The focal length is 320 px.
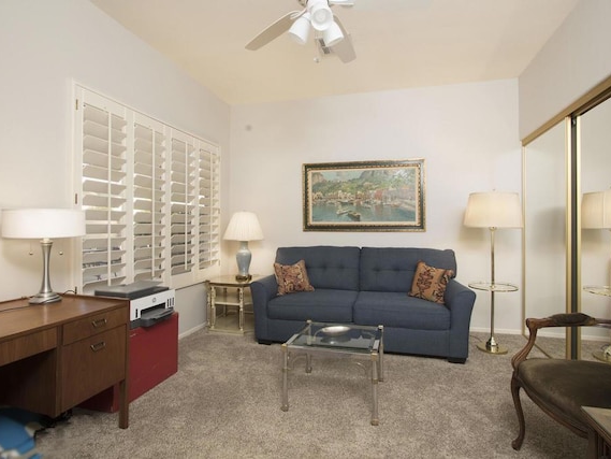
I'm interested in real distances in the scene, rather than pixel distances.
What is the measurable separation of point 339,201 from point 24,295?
291 centimetres

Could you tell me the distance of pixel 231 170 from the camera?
4.23 m

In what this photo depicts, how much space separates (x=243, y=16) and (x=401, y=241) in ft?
8.70

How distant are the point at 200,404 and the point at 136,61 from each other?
2732mm

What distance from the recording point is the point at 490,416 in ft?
6.16

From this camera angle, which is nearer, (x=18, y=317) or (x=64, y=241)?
(x=18, y=317)

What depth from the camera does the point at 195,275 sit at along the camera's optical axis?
3502 mm

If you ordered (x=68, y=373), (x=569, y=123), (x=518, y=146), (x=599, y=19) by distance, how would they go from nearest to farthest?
(x=68, y=373) < (x=599, y=19) < (x=569, y=123) < (x=518, y=146)

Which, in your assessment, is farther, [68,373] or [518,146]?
[518,146]

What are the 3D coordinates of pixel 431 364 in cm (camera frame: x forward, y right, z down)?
(262, 105, 113)

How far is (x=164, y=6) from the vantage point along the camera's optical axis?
2329 mm

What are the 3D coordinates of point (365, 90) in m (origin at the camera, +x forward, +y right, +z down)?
(3.70, 0.71, -1.62)

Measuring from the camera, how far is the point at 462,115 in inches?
138

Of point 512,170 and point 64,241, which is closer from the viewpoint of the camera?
point 64,241

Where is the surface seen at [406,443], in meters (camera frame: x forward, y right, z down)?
(1.66, 0.53, 1.12)

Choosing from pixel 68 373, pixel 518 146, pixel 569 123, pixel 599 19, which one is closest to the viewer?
pixel 68 373

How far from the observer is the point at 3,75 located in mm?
1839

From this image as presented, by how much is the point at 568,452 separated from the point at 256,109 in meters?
4.21

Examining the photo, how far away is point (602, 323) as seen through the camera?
1.59 meters

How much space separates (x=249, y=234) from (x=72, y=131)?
71.3 inches

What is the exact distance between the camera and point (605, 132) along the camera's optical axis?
6.71 ft

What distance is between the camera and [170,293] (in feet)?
8.06

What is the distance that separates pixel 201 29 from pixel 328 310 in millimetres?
2599
